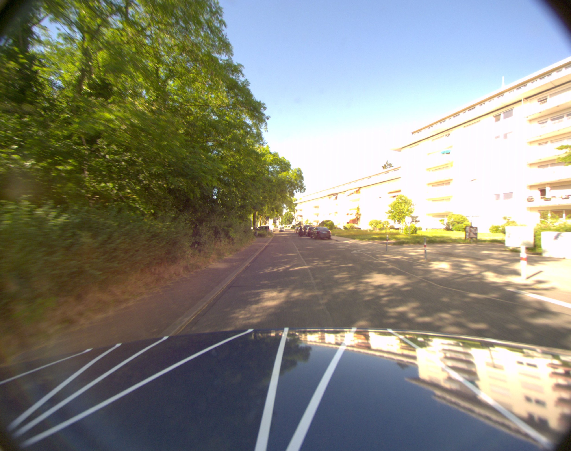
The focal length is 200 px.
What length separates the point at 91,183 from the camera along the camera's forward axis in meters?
4.42

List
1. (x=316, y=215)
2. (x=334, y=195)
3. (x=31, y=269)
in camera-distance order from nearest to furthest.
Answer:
(x=31, y=269) < (x=334, y=195) < (x=316, y=215)

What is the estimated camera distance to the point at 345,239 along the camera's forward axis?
997 inches

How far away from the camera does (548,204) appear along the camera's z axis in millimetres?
23012

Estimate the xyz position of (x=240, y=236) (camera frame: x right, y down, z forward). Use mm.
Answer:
(-3519, 637, 15138)

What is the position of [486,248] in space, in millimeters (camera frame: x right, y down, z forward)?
(13853, 1426, 13901)

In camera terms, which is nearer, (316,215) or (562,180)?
(562,180)

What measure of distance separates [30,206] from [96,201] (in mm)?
1434

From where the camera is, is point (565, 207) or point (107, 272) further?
point (565, 207)

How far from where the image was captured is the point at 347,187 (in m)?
62.2

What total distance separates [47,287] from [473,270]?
11.8 meters

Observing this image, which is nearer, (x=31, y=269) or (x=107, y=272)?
(x=31, y=269)

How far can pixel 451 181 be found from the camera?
3326 centimetres

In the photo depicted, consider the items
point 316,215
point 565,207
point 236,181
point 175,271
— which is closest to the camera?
point 175,271

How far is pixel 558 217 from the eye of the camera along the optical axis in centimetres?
2179

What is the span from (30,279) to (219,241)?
8279 millimetres

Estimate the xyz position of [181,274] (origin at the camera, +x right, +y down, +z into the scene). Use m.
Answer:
(-3.40, 1.51, 6.51)

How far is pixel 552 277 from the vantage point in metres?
6.47

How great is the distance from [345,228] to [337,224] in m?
14.3

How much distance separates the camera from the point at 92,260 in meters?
3.70

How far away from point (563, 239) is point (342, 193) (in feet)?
178

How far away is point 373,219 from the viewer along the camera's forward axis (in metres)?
51.2

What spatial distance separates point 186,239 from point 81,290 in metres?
3.76
